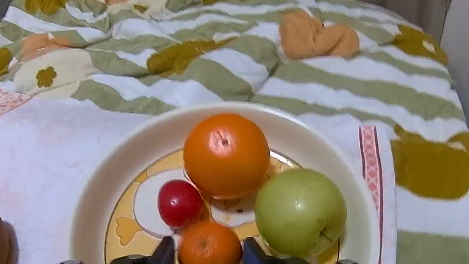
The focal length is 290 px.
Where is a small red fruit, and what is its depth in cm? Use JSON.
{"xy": [179, 201], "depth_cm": 18.5}
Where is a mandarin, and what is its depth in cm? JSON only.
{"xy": [227, 149], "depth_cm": 17.9}
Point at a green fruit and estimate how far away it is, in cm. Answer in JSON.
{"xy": [300, 210], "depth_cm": 14.8}
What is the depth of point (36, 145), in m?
0.277
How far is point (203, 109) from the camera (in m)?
0.225
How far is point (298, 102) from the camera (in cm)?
53.9
